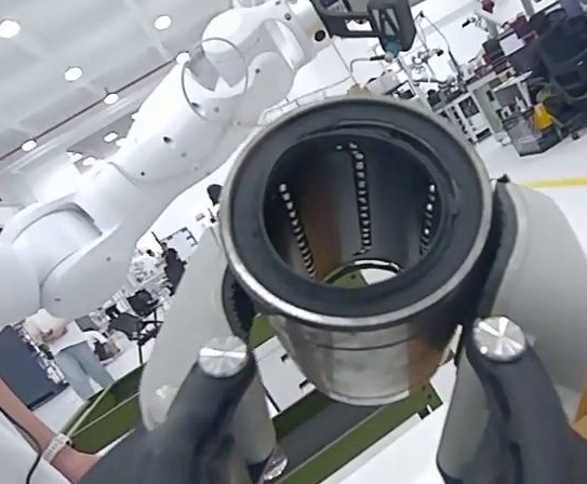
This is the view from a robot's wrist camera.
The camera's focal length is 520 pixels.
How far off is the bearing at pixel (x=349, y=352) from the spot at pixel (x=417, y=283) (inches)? Around 0.8 inches
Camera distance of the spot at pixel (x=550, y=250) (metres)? Around 0.095 metres
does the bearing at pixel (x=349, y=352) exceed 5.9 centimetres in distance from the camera Yes
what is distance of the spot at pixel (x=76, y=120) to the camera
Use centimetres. Around 750.8 centimetres
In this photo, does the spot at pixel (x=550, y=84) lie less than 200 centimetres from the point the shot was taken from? No
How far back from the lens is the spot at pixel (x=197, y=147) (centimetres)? Around 59.0 centimetres
